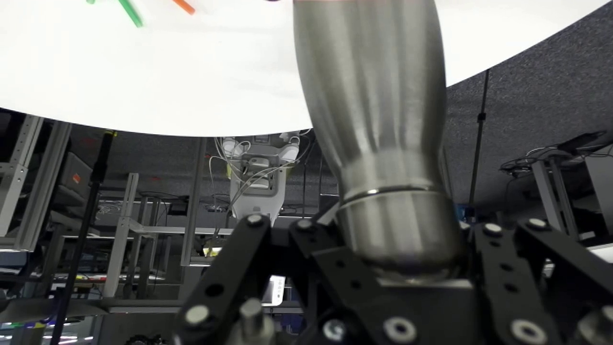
Measured point to point, the spot at (490, 44) and the bottle at (371, 86) are 1.4 ft apart.
Measured point to point, the spot at (471, 117) and the spot at (291, 153) are 4.4 ft apart.
Measured point to point, the spot at (126, 201) and the spot at (527, 290) are 15.2 ft apart.
Measured point to point, the spot at (163, 98) and the spot at (592, 81) are 7.4 ft apart.
From the lens, the bottle at (371, 86) is about 0.4 ft away.
Seen from the camera, the spot at (291, 153) lies at a depth of 9.4 ft.
The distance between the lens and the spot at (126, 201) is 13.7 ft.
